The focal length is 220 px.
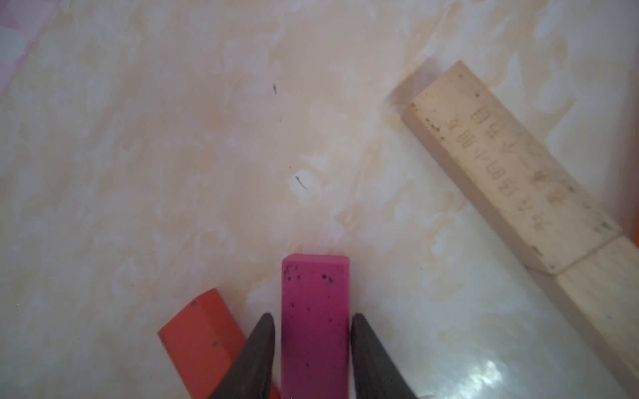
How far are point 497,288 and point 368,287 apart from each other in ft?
0.168

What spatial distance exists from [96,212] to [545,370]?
0.784ft

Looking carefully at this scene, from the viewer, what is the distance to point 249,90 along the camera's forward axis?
120 mm

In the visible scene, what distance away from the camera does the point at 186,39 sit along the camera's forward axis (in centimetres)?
13.1

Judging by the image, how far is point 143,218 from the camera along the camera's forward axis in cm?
13.3

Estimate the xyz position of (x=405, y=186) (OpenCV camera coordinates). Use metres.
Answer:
(0.042, -0.005, 0.101)

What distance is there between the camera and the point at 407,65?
103 millimetres

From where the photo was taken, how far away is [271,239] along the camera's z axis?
4.49 inches

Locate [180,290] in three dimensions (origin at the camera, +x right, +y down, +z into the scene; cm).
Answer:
(-7.3, 4.8, 12.5)

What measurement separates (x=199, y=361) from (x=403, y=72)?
0.517 ft

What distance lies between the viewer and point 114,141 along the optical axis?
0.140m

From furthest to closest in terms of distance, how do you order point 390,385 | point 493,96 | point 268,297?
point 268,297 → point 493,96 → point 390,385

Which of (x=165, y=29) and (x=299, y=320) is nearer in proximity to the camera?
(x=299, y=320)

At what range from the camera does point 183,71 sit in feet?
0.429

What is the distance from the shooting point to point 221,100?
0.407ft

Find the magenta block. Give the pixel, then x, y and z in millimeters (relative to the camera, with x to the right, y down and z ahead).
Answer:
[315, 328], at (1, 48, 88)

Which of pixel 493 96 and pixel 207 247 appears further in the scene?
pixel 207 247

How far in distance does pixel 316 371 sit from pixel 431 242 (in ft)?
0.224
